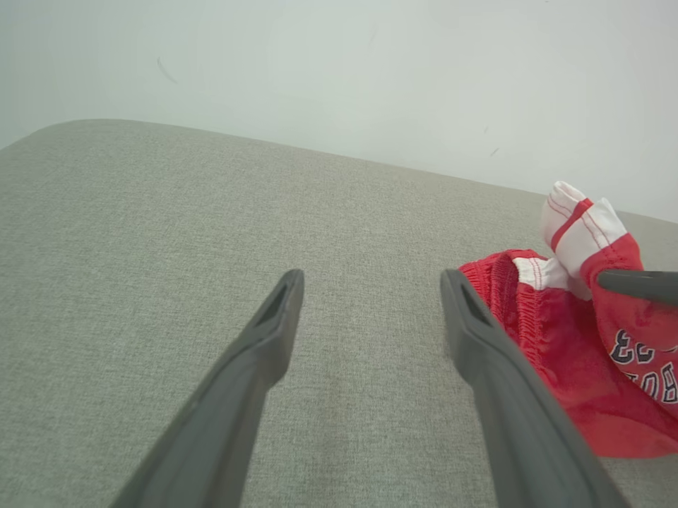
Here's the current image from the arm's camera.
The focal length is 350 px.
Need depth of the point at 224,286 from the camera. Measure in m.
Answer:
0.241 m
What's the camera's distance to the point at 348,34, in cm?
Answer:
49.5 cm
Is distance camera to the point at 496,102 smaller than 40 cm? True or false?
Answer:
False
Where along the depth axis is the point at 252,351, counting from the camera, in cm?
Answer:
8.2 cm
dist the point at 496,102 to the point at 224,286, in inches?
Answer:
21.1 in
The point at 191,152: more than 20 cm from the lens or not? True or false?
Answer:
True
